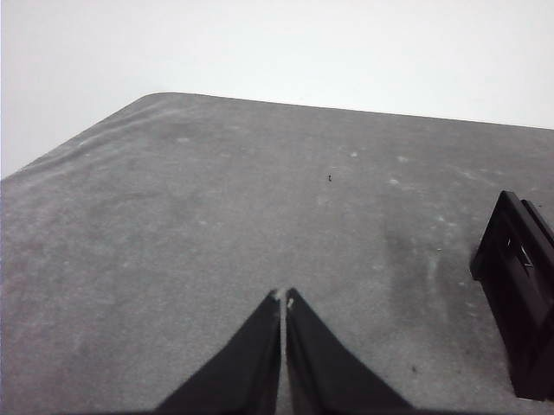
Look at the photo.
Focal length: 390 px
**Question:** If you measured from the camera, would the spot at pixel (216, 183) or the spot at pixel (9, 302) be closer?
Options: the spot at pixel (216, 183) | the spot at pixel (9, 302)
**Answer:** the spot at pixel (9, 302)

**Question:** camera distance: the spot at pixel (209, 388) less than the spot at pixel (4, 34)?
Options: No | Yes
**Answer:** Yes

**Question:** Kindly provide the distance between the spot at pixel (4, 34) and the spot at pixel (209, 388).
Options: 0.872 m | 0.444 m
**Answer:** 0.872 m

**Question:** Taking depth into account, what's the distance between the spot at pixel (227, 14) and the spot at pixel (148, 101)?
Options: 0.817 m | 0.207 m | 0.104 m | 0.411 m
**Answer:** 0.207 m

